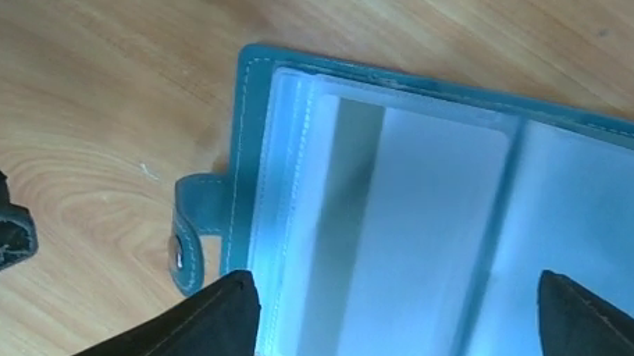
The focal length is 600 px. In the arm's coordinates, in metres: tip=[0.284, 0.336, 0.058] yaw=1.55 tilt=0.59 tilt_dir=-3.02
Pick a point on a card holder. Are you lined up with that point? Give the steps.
Card holder: pixel (410, 191)
Where the gripper would land: (390, 247)
Error right in the image ≈ 0.007 m
Error up in the image ≈ 0.018 m
Image right, in the arm's axes = (cos(yaw), sin(yaw)) = (cos(1.55), sin(1.55)) = (0.021, 1.000)
Image up, in the arm's axes = (-sin(yaw), cos(yaw)) = (-1.000, 0.021)
Move = error right · image right + error up · image up = 0.007 · (0.021, 1.000) + 0.018 · (-1.000, 0.021) = (-0.018, 0.007) m
Goal = tip + move = (0.284, 0.336) + (-0.018, 0.007) = (0.266, 0.343) m
Length of the move = √((-0.018)² + 0.007²) = 0.019 m
Lined up (within 0.02 m)? 0.019 < 0.02, so yes
